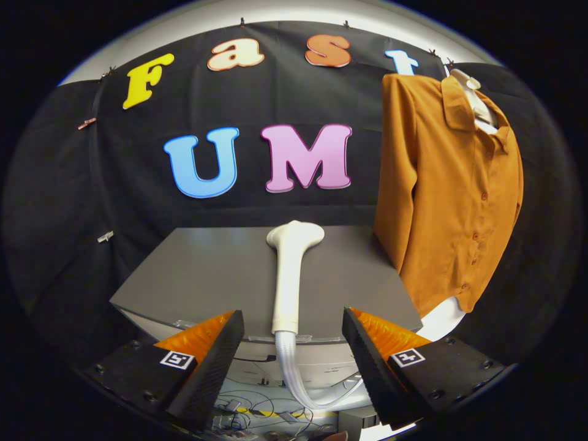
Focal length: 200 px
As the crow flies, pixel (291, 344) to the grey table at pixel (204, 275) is 21.5 cm.
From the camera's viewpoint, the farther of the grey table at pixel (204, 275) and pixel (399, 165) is the grey table at pixel (204, 275).
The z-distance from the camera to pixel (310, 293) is 30.2 cm.
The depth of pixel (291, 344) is 19.5 cm.
